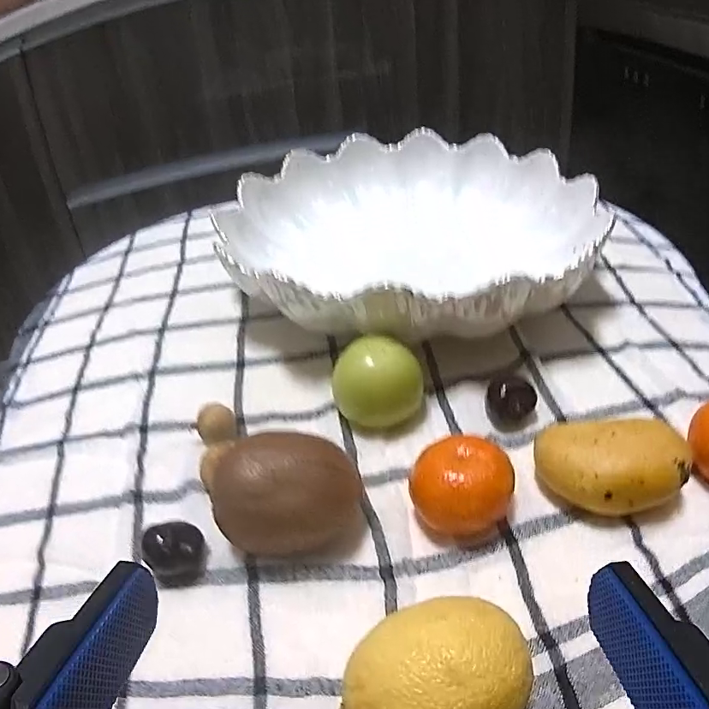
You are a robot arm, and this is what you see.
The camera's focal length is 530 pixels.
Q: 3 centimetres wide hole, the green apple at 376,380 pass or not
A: no
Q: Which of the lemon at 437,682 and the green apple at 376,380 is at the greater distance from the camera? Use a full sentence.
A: As for the lemon at 437,682 and the green apple at 376,380, the farther away is the green apple.
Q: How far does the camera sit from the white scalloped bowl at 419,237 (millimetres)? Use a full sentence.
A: The distance between the lens and the white scalloped bowl at 419,237 is 432 millimetres.
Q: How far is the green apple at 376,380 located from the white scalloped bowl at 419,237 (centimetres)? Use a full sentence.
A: Measured point to point, the green apple at 376,380 and the white scalloped bowl at 419,237 are 22 centimetres apart.
